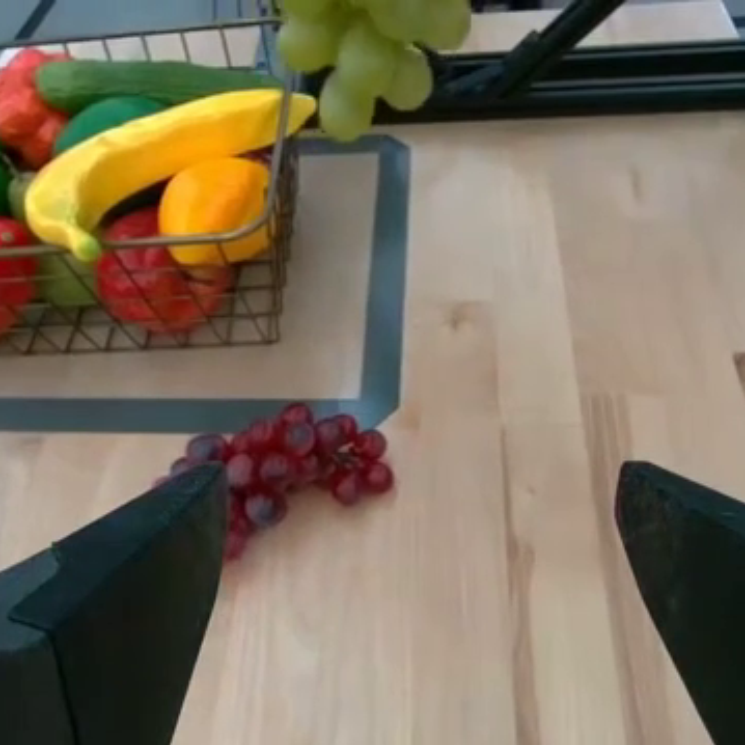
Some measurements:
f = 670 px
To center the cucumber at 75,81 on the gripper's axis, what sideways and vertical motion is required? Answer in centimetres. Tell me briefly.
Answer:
It's 19 centimetres left and 9 centimetres up.
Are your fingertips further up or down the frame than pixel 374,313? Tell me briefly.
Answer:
In the frame, the fingertips appear further down.
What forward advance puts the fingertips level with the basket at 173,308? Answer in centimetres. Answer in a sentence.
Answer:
Along the gripper's pointing direction, the basket at 173,308 lies ahead of the fingertips by 31 centimetres.
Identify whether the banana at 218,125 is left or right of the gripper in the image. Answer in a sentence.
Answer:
Relative to the end effector, the banana at 218,125 falls on the left.
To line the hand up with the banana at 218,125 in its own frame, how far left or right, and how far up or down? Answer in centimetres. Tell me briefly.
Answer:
It's 9 centimetres left and 6 centimetres up.
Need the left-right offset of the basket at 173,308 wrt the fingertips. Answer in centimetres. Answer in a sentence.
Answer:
To line the gripper up with the basket at 173,308, it needs to move 13 centimetres left.
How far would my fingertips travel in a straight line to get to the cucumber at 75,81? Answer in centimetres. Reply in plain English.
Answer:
Straight-line range from the fingertips to the cucumber at 75,81: 41 centimetres.
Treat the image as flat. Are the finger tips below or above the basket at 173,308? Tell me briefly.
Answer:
The finger tips appear below the basket at 173,308 in the image.
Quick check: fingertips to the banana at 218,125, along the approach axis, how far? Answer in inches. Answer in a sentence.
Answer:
Projected onto the approach axis, the distance from the fingertips to the banana at 218,125 comes to 12 inches.
